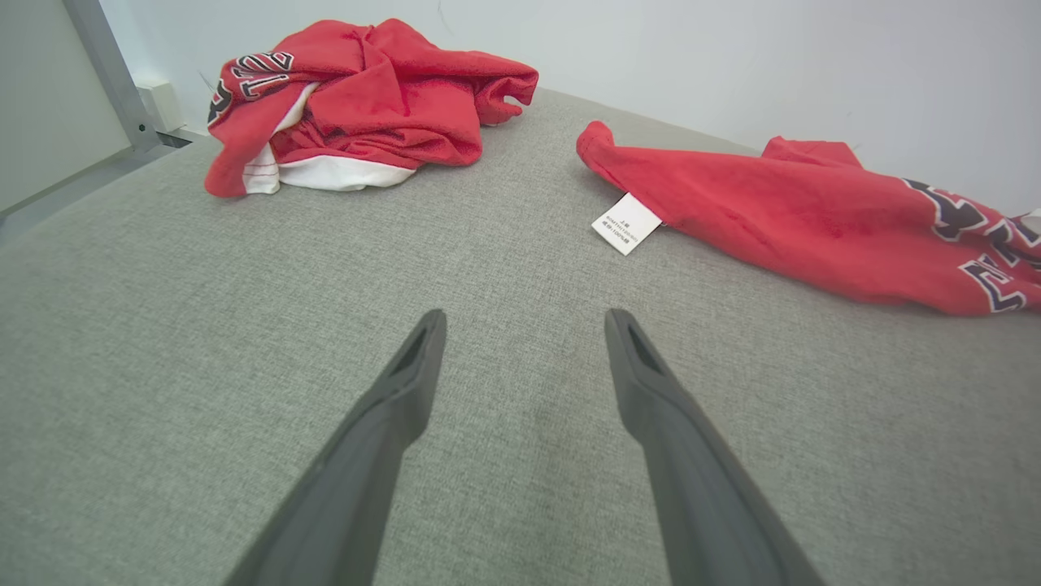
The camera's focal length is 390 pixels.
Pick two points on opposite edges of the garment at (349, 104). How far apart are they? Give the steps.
Actual size ≈ 20.9 cm
Endpoints: (210, 112), (532, 94)
Size in the image = √((532 - 210)² + (112 - 94)²) = 323 px
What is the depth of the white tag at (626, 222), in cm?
21.7
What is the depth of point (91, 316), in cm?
16.0
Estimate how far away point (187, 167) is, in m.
0.235
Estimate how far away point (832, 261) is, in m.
0.206
